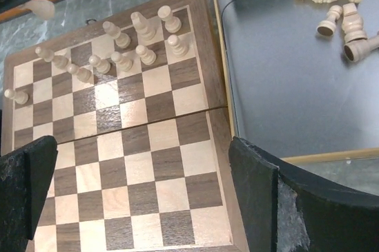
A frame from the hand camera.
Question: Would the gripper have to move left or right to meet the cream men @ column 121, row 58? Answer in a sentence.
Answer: To grasp the cream men @ column 121, row 58, the jaws have to slide left.

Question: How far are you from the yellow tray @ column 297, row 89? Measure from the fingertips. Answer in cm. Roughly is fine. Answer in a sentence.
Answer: Right now, the yellow tray @ column 297, row 89 is 20 cm from the gripper tips.

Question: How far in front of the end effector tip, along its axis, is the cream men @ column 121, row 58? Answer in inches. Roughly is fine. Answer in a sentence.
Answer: The approach depth from the fingertips to the cream men @ column 121, row 58 is about 6 in.

